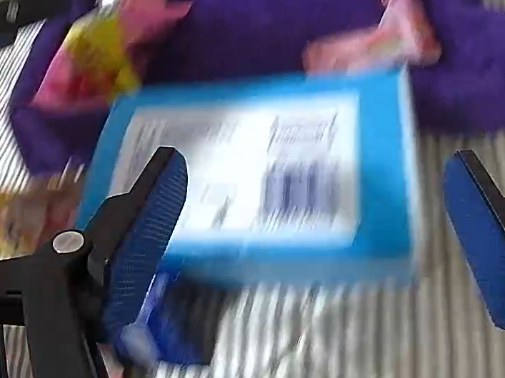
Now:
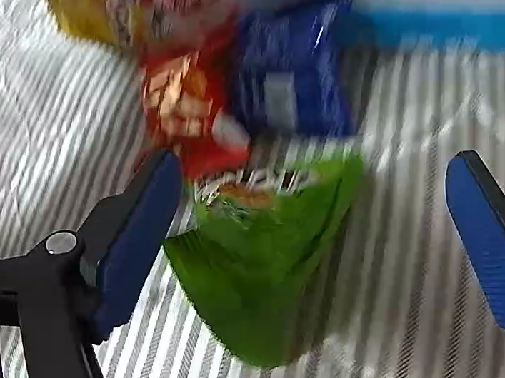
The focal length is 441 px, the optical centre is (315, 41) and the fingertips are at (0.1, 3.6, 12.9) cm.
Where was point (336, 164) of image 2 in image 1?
out of view
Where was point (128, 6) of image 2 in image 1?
[17, 231]
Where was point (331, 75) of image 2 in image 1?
[175, 326]
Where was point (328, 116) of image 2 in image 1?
[180, 358]
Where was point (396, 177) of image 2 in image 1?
out of view
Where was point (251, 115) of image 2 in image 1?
[119, 353]
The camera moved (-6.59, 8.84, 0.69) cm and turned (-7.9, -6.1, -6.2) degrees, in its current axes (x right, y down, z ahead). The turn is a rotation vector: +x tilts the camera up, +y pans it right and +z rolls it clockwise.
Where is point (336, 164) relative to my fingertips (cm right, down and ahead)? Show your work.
Match in image 1: out of view, so can't triangulate
Depth by eye ~ 16.1 cm
Right of the camera = (x - centre x) * depth / focal length = (336 - 315) * 16.1 / 441 = 0.8 cm
Down from the camera = (y - centre y) * depth / focal length = (164 - 41) * 16.1 / 441 = 4.5 cm
Offset = (right, down, depth) - fingertips = (0.8, 4.5, 16.1) - (0.1, 3.6, 12.9) = (0.7, 0.9, 3.2) cm
If I closed now, would that point be between the fingertips? no
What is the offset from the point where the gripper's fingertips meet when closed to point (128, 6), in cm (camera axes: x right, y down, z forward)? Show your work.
Match in image 1: (17, 231)
Lens distortion: too large to triangulate
Depth by eye ~ 22.3 cm
Right of the camera ~ -10.1 cm
Down from the camera ~ -1.9 cm
Offset = (right, down, depth) - fingertips = (-10.1, -1.9, 22.3) - (0.1, 3.6, 12.9) = (-10.2, -5.5, 9.4) cm
If I closed now, would that point be between the fingertips? no
